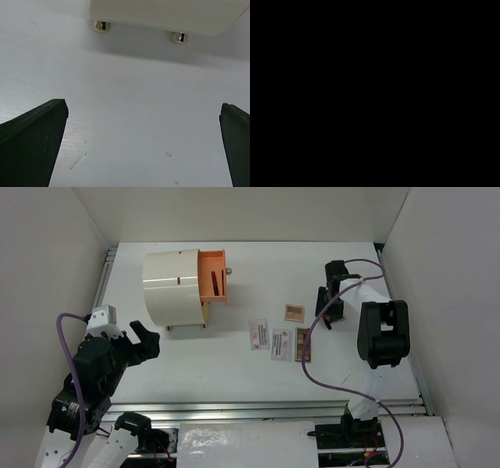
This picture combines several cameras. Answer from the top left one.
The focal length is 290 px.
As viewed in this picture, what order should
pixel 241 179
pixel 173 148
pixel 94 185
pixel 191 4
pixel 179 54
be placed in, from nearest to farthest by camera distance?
1. pixel 241 179
2. pixel 191 4
3. pixel 94 185
4. pixel 173 148
5. pixel 179 54

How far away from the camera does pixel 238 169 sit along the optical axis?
11.8 cm

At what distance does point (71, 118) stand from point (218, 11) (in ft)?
0.762

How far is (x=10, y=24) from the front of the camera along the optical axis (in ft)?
1.335

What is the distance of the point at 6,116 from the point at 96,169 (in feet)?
0.436

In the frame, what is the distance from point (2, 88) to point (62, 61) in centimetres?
8.4

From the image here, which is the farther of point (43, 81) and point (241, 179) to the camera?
point (43, 81)

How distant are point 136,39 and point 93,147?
0.174m

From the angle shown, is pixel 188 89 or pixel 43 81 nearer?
pixel 43 81

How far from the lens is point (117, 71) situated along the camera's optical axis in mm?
424

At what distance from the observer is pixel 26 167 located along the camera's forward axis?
107mm

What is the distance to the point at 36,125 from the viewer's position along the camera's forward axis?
0.115 m

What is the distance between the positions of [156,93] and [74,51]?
0.134 m

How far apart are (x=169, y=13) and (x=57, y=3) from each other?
19.7 centimetres

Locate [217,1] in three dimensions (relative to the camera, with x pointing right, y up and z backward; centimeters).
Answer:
(9.5, 9.5, -28.1)

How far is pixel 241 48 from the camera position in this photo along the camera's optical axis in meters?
0.483

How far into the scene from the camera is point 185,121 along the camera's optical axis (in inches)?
16.88

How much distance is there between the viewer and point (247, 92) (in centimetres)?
46.4

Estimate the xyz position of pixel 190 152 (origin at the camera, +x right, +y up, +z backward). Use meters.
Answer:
(0.097, -0.087, -0.420)

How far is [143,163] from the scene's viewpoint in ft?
1.316

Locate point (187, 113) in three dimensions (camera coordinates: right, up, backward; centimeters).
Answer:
(9.6, -3.0, -43.3)

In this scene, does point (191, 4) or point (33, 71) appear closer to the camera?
point (191, 4)

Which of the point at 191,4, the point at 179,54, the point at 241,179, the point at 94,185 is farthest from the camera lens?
the point at 179,54
